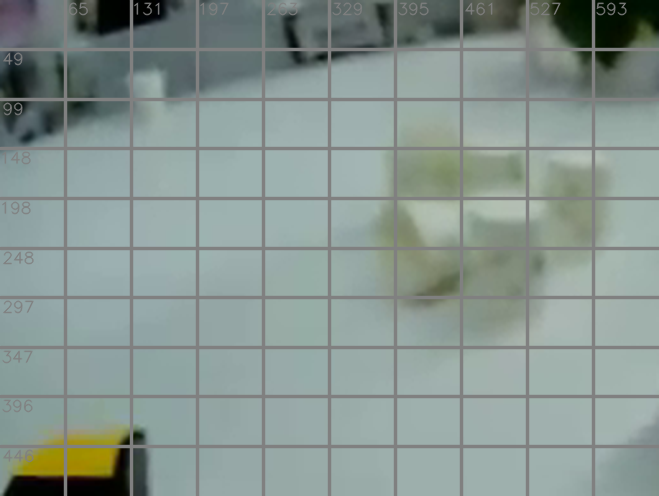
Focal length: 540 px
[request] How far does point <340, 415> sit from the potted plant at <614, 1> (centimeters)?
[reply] 77.7
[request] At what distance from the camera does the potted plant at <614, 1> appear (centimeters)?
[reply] 72.6
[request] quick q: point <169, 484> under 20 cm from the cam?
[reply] No
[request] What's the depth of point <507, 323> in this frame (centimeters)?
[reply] 37.9
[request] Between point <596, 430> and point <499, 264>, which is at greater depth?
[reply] point <499, 264>
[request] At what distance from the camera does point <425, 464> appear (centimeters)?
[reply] 28.8
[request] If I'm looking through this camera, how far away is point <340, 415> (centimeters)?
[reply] 33.1
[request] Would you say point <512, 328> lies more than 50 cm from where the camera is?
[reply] No
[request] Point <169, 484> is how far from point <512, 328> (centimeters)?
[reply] 25.6
